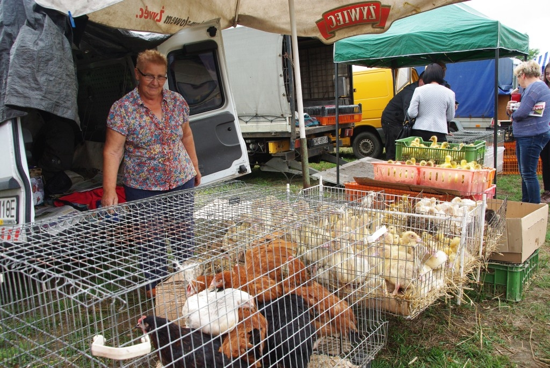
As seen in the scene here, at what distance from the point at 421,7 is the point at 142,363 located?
3809 mm

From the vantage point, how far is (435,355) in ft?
9.02

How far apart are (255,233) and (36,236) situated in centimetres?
115

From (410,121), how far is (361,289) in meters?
4.05

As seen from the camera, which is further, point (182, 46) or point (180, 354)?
point (182, 46)

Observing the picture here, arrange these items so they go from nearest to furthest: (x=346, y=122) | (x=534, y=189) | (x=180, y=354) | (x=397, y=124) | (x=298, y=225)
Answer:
(x=180, y=354) → (x=298, y=225) → (x=534, y=189) → (x=397, y=124) → (x=346, y=122)

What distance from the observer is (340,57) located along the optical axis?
21.7 ft

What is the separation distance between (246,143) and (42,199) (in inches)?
176

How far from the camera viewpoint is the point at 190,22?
3.75 metres

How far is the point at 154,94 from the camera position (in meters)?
2.90

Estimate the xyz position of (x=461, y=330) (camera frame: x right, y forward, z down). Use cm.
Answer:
(142, 305, 112)

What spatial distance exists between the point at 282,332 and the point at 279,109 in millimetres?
5977

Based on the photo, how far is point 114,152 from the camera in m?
2.83

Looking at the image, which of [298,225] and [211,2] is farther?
[211,2]

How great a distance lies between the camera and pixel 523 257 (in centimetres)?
337

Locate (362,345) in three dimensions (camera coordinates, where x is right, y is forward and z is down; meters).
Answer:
(0.53, 2.41, 0.97)

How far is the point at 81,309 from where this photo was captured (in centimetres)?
269

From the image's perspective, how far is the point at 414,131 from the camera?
5.70m

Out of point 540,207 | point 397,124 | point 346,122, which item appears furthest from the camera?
point 346,122

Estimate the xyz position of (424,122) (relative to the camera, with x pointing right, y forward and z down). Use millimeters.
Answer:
(2055, 5512, -852)

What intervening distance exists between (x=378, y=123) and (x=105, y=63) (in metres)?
7.07

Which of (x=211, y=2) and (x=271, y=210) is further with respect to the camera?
(x=211, y=2)

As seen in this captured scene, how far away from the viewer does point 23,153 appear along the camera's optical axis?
9.85 feet
